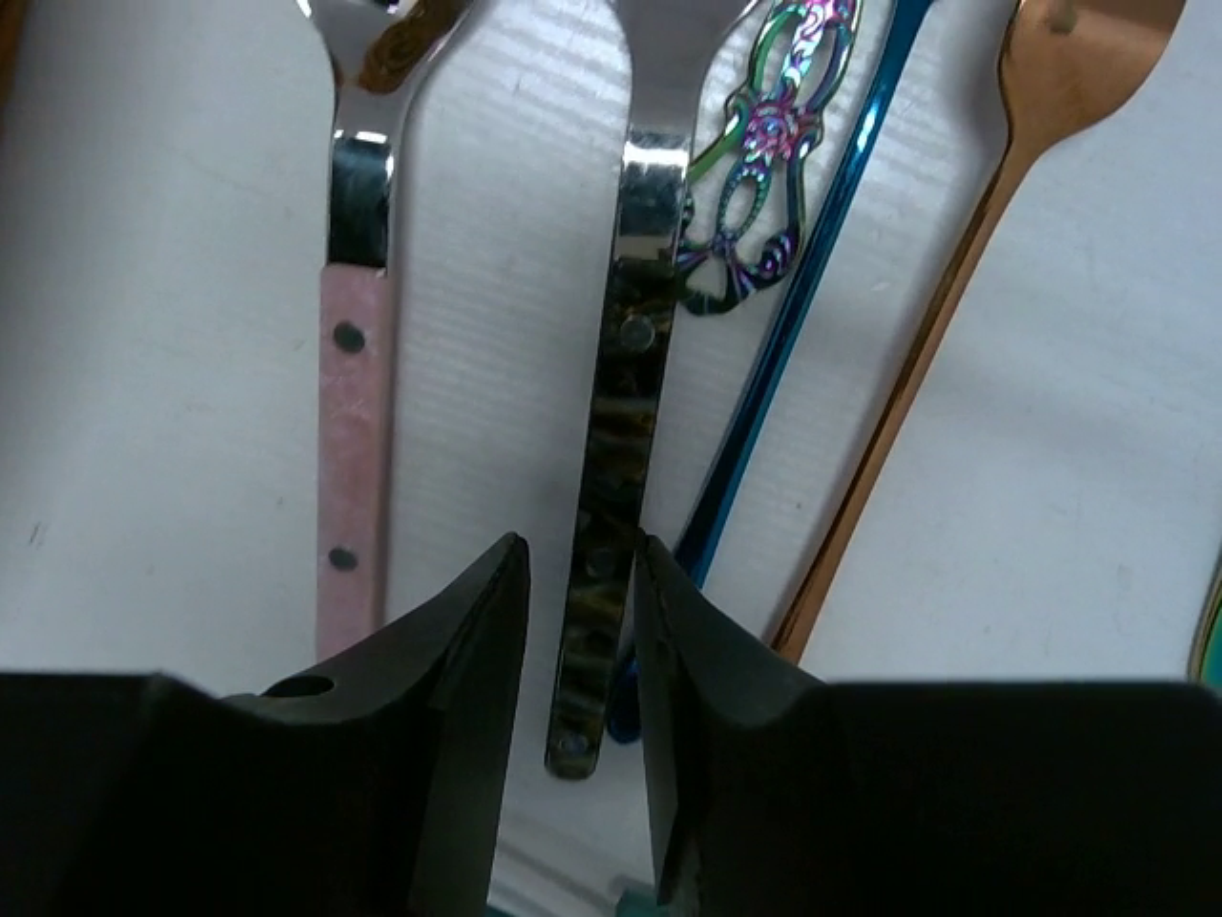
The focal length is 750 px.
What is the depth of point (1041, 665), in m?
0.161
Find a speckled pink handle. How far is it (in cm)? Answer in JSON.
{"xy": [358, 295], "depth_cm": 13.4}
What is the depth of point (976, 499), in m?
0.150
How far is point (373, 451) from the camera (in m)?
0.147
